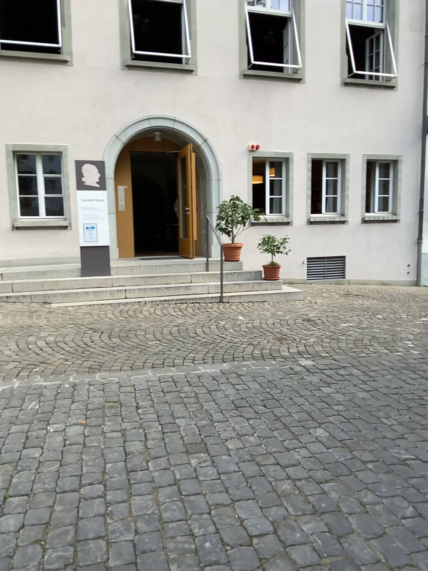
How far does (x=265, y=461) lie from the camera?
277 centimetres

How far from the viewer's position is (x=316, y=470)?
2.67 m

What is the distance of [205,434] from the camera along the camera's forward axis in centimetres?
313

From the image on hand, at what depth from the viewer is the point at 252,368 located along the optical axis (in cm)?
474

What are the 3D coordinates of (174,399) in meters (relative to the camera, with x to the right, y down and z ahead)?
(-0.33, 0.93, 3.81)

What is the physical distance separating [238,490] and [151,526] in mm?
510

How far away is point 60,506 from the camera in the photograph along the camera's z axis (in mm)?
2303

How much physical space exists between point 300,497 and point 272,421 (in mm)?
981

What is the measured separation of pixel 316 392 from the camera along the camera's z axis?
13.2 feet

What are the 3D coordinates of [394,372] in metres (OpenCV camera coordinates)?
(1.76, 0.87, 4.63)

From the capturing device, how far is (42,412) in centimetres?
347

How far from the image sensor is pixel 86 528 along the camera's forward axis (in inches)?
84.1

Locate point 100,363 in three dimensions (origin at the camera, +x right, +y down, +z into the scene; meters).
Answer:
(-1.14, 0.80, 4.72)

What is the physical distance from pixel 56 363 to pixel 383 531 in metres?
3.45

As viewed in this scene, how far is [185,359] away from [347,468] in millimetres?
2538

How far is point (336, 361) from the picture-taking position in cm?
500

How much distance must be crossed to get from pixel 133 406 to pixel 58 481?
114 centimetres
